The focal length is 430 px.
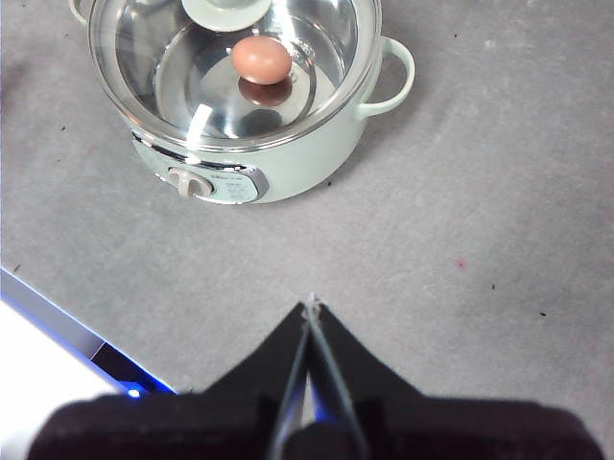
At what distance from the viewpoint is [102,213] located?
0.451 m

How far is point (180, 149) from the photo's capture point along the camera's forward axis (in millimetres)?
331

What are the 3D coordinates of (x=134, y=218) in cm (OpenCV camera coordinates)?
(-18.7, -1.0, 45.0)

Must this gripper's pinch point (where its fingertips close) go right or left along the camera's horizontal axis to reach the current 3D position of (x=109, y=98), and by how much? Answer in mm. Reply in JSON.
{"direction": "left", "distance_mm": 159}

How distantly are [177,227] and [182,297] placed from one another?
7.3 cm

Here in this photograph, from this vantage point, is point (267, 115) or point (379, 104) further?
point (267, 115)

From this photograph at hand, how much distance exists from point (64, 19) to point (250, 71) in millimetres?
301

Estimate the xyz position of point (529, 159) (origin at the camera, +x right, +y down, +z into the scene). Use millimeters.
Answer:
(230, -75, 467)

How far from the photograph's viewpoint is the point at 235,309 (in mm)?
427

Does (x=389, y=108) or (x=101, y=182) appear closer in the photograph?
(x=389, y=108)

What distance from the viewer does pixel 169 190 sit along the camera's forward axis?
0.459 meters

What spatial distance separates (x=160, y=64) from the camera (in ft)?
1.412

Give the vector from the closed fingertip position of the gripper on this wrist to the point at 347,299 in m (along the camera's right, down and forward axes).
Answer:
(0.033, 0.045, 0.296)

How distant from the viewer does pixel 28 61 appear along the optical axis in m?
0.498

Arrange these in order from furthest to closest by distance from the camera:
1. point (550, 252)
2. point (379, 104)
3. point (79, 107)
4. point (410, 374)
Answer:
point (79, 107) → point (550, 252) → point (410, 374) → point (379, 104)

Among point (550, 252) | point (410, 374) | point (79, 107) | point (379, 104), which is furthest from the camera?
point (79, 107)

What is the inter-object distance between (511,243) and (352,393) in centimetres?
41.2

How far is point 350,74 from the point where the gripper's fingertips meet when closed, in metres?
0.265

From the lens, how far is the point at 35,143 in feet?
1.546

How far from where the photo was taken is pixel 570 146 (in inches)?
18.56

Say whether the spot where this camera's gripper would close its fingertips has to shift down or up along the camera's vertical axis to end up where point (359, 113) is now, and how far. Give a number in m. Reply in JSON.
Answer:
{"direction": "up", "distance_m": 0.121}

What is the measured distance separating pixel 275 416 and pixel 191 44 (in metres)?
0.445

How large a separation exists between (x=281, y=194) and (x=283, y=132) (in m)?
0.086

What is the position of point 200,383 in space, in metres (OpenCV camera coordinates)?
(-0.108, 0.146, 0.408)

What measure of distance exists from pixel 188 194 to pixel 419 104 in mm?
275

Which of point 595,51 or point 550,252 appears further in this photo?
point 595,51

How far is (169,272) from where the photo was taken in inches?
17.16
